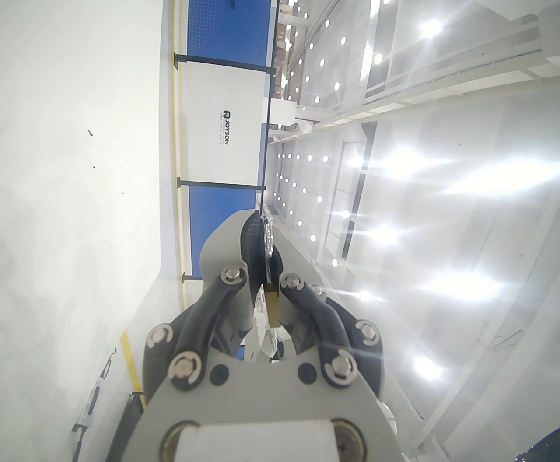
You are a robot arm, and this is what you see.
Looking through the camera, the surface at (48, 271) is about 18 cm away.
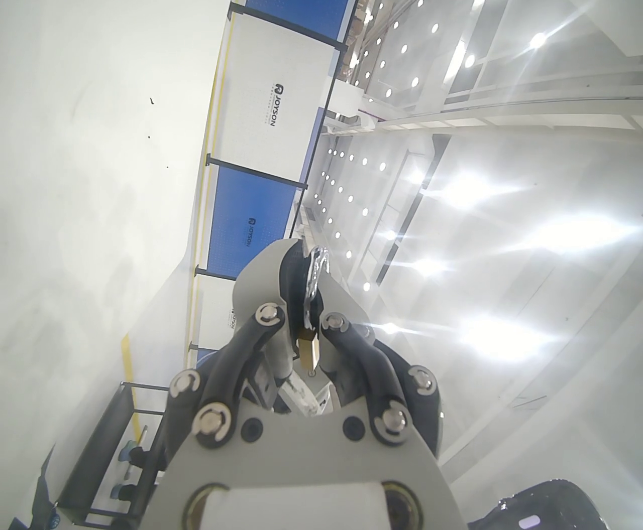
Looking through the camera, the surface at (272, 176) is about 290 cm away.
